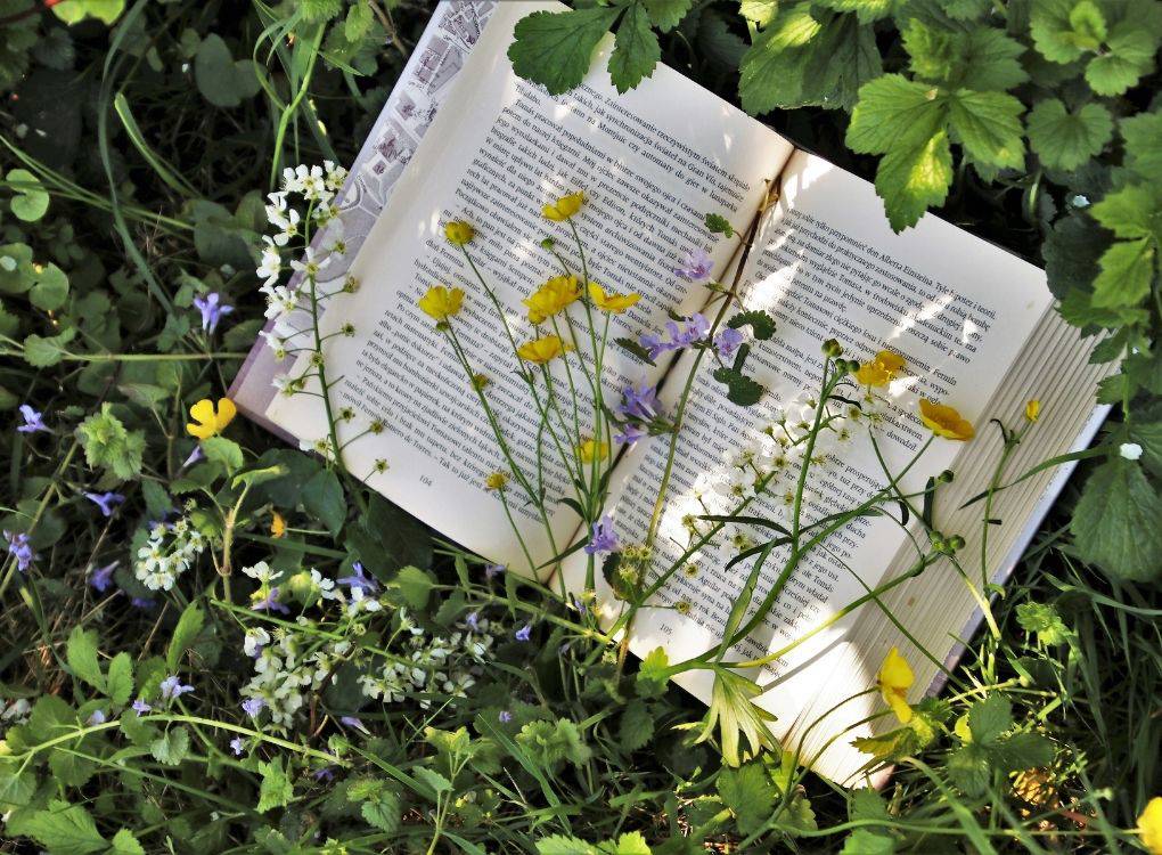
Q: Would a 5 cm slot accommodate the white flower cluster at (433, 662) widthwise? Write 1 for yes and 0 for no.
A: 1
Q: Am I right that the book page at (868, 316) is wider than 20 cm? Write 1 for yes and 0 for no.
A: 0
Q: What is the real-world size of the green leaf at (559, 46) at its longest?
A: 4.5 cm.
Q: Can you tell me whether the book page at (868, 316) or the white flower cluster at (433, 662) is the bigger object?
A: The book page.
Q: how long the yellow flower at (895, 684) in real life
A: 2.7 cm.
